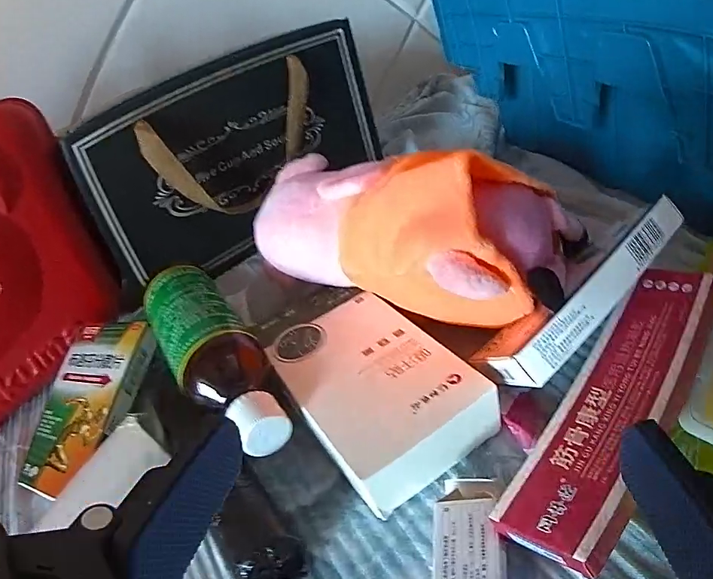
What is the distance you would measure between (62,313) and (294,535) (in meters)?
0.276

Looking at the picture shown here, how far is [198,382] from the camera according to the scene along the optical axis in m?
0.226

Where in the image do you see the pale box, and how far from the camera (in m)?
(382,389), 0.215 m

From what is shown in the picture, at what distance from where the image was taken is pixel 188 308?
0.252m

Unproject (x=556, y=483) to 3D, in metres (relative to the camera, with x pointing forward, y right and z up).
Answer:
(0.149, 0.072, -0.073)

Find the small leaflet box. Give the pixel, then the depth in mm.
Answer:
[467, 577], 149 mm

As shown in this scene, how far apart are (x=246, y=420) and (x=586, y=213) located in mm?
281

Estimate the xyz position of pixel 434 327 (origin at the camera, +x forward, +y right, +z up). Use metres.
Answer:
(0.249, 0.042, -0.021)

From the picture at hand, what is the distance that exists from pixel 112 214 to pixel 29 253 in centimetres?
7.9

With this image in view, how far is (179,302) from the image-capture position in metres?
0.257

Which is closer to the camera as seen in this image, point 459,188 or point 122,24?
point 459,188

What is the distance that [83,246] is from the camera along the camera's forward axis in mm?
332

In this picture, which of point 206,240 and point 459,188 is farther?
point 206,240

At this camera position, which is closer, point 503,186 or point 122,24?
point 503,186

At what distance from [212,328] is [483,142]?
35.4 cm

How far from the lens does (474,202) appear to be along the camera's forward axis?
174mm

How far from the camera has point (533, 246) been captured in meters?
0.199

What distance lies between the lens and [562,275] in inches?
8.08

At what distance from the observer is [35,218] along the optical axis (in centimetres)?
29.1

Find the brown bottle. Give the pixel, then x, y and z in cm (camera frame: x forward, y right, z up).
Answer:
(201, 334), at (23.5, -8.2, -2.4)
